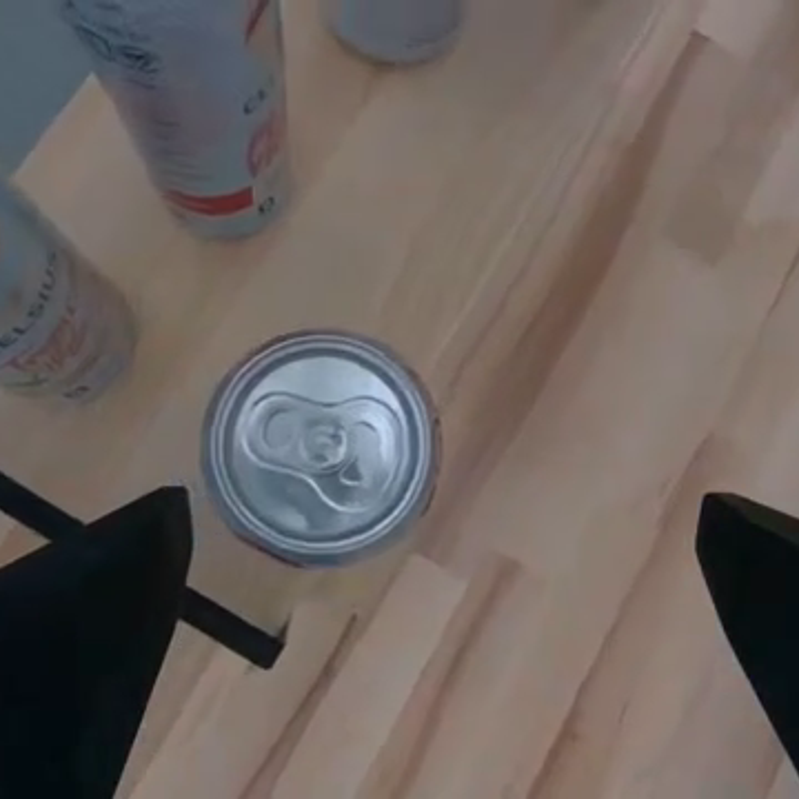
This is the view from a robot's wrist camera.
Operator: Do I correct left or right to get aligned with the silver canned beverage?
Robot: left
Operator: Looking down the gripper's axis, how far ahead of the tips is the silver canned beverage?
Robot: ~6.7cm
